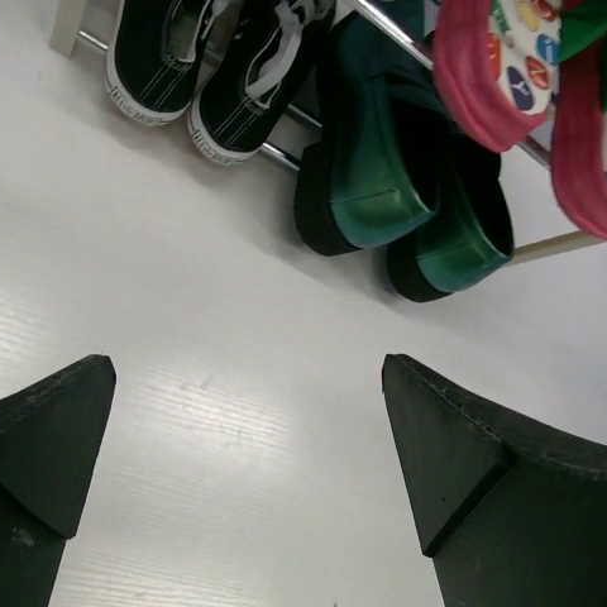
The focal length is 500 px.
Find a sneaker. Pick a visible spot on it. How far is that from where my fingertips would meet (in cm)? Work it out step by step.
Where the fingertips would meet: pixel (247, 364), depth ~ 14.9 cm
Sneaker: pixel (281, 34), depth ~ 36.4 cm
Ahead = object depth - fingertip depth = 36.4 - 14.9 = 21.5 cm
Right of the fingertips ~ 1.7 cm
Down from the fingertips ~ -22.1 cm
Total distance = sqrt(ahead**2 + right**2 + down**2) = sqrt(21.5**2 + 1.7**2 + (-22.1)**2) = 30.9 cm
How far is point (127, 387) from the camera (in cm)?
37.0
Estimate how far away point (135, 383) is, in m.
0.374
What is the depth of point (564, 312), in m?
0.685
